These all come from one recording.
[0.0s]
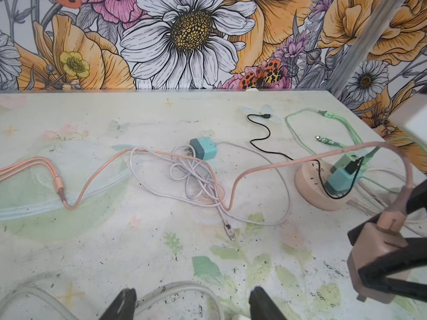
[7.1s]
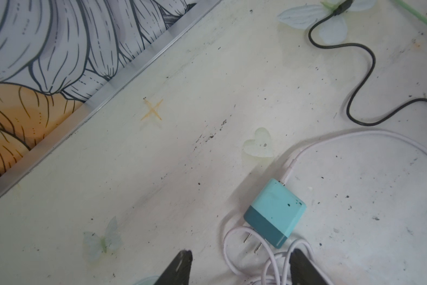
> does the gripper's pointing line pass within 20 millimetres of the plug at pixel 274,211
no
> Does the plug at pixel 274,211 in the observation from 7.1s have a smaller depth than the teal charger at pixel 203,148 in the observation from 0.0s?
yes
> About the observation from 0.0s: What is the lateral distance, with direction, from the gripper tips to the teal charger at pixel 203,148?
right by 25 millimetres
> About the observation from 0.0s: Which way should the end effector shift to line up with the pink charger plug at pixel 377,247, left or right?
right
